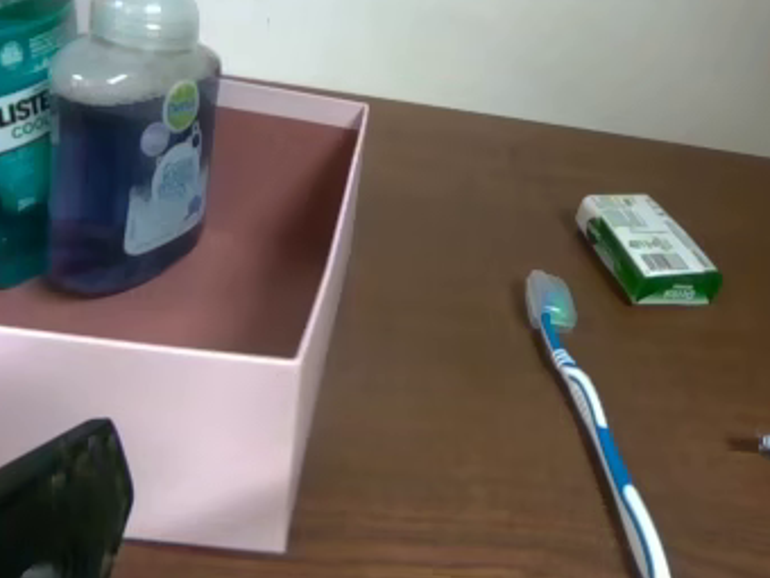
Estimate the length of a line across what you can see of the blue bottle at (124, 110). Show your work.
Real size ≈ 6.5 cm
Edge pixels: (55, 110), (213, 112)
Size in the image = √((213 − 55)² + (112 − 110)²) = 158 px
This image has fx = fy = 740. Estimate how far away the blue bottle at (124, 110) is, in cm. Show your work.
Depth = focal length × real size / size in the image = 740 × 6.5 / 158 = 30.4 cm
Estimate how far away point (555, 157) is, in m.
0.589
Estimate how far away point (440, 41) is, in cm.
60.4
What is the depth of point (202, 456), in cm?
22.4
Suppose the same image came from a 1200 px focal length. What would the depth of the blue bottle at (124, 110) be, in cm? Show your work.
Depth = focal length × real size / size in the image = 1200 × 6.5 / 158 = 49.4 cm
